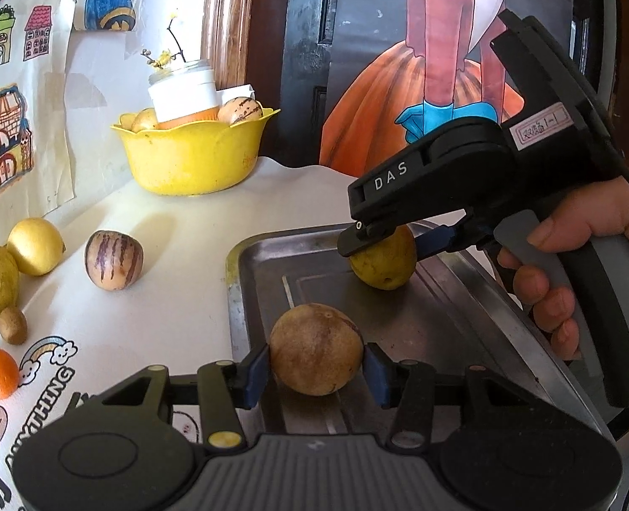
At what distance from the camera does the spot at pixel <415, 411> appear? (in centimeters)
6.8 cm.
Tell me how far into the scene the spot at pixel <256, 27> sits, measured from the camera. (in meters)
0.394 m.
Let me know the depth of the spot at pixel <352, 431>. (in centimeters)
14.0 cm.
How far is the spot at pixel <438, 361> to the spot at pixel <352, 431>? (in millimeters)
75 mm.
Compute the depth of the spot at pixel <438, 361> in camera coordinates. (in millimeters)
179 mm.
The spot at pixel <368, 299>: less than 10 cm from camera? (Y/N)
N.
